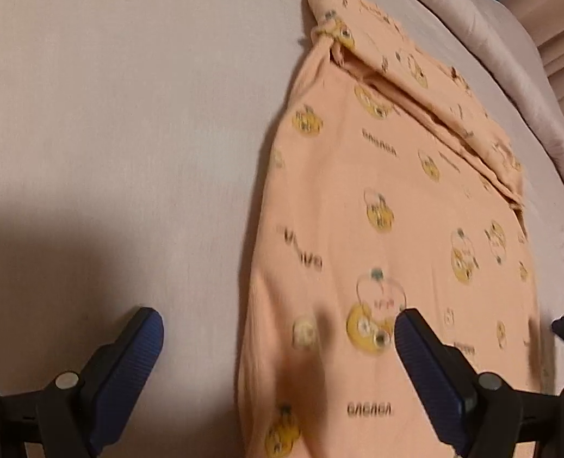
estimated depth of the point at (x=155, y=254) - 11.2 centimetres
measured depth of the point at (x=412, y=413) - 14.1 centimetres
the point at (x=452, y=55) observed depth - 42.2 centimetres
